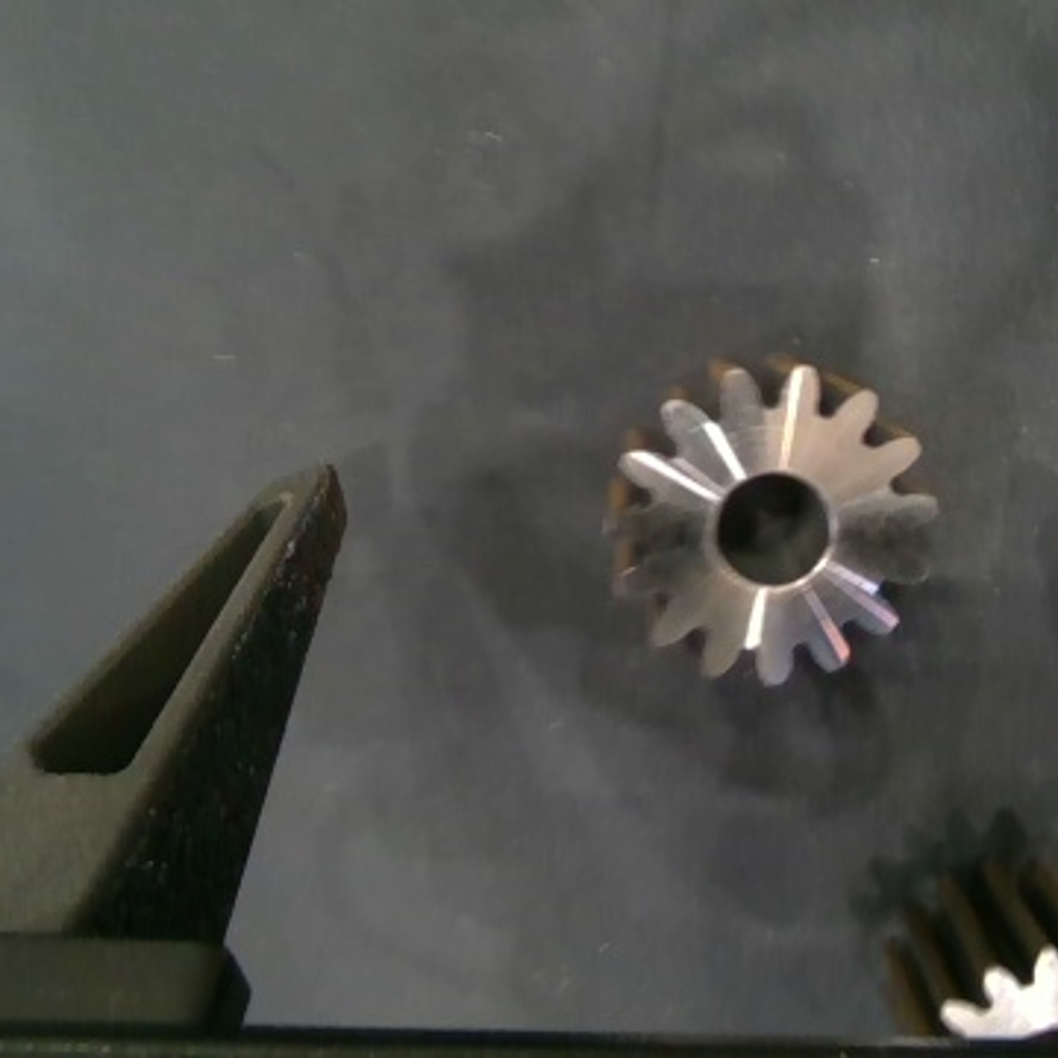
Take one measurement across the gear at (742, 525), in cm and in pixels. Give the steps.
Real span ≈ 4.4 cm
Edges: (618, 531), (930, 518)
Span in the image = √((930 - 618)² + (531 - 518)²) = 312 px
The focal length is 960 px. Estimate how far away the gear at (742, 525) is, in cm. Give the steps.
Distance = focal length · real span / span in the image = 960 · 4.4 / 312 = 13.5 cm
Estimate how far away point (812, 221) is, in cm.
13.5
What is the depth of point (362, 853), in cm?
16.2
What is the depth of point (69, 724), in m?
0.081
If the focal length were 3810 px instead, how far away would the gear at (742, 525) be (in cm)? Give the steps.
Distance = focal length · real span / span in the image = 3810 · 4.4 / 312 = 53.7 cm
